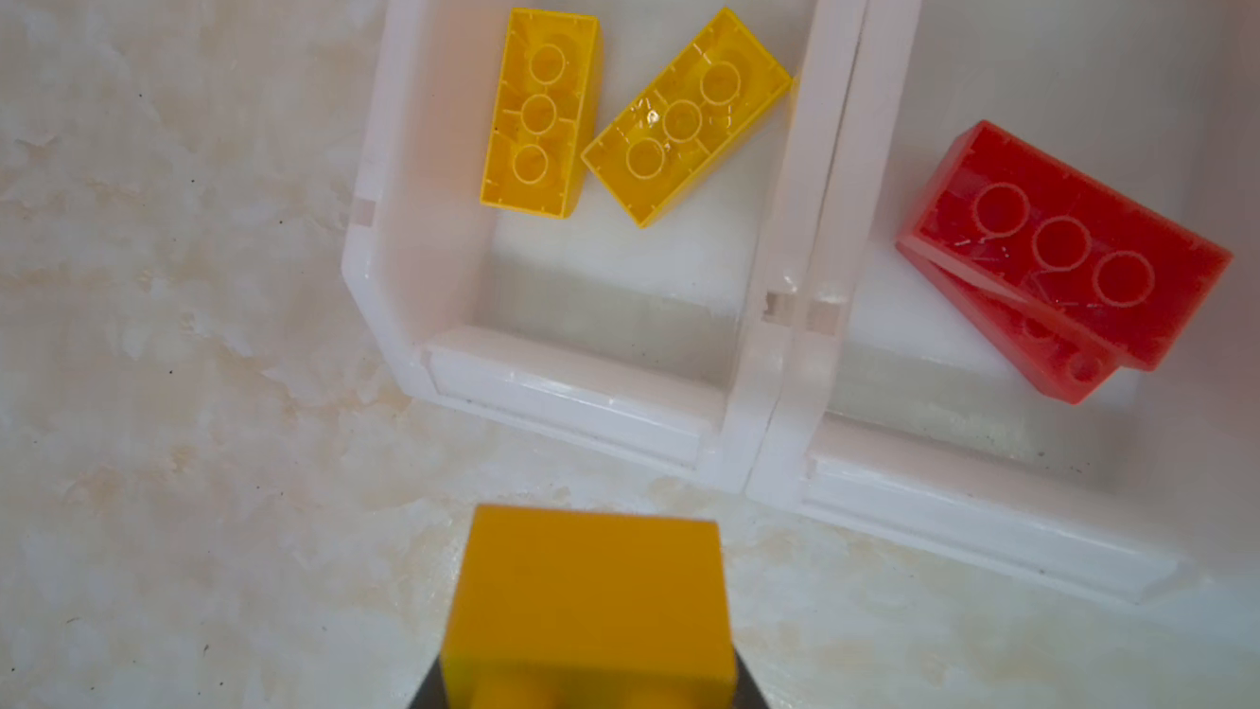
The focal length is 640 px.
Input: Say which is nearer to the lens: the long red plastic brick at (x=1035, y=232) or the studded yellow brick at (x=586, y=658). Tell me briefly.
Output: the studded yellow brick
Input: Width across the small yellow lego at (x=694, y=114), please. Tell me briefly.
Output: 34 mm
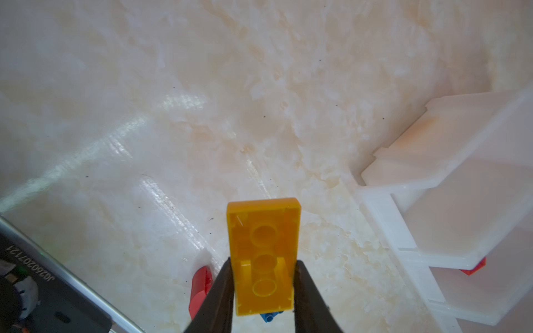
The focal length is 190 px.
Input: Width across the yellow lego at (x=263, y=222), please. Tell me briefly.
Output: 31 mm
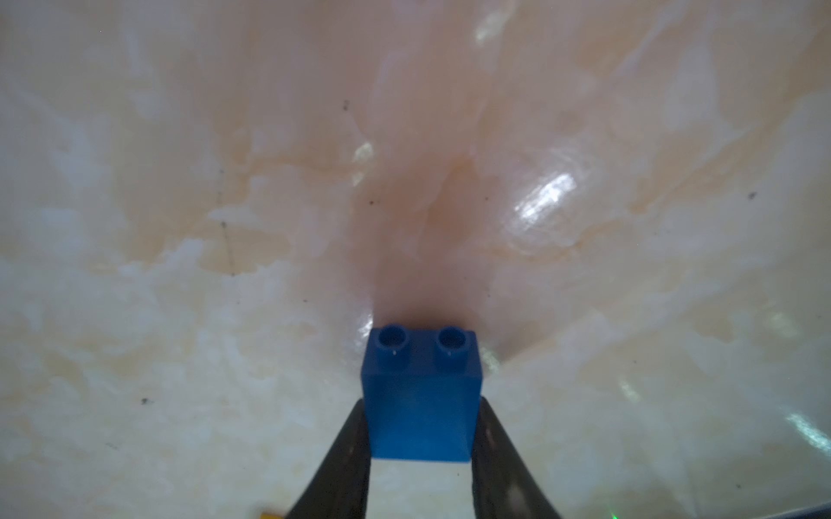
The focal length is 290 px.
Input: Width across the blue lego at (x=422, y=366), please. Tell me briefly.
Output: 31 mm
